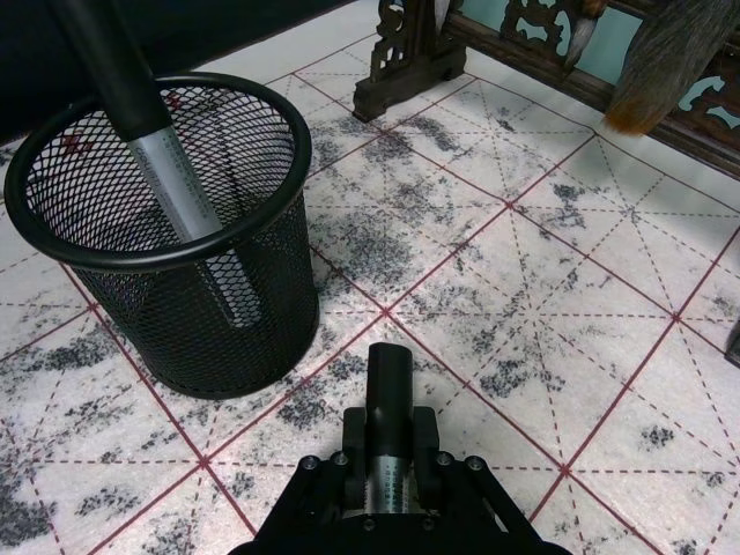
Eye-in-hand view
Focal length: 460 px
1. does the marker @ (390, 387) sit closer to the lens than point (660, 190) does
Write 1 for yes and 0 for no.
1
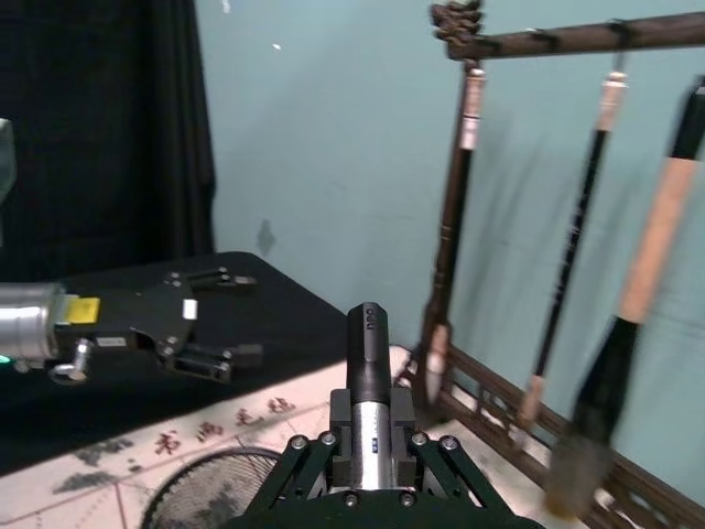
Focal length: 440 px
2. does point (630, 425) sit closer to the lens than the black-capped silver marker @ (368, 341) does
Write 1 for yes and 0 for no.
0
